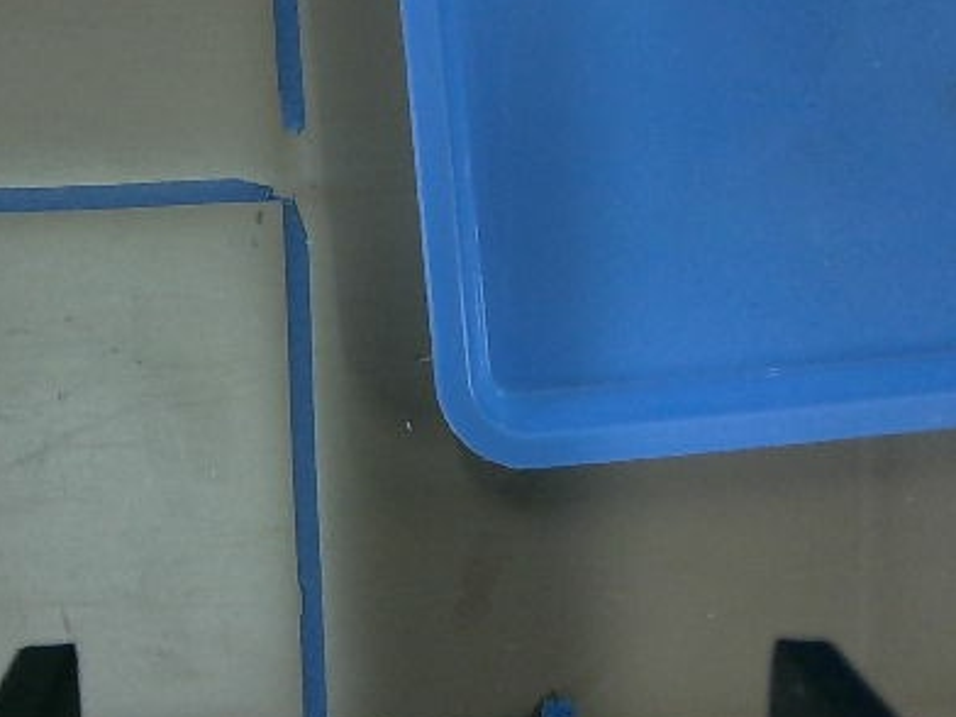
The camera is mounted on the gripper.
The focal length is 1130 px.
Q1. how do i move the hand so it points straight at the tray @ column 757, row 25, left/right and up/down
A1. Right 156 mm, up 114 mm.

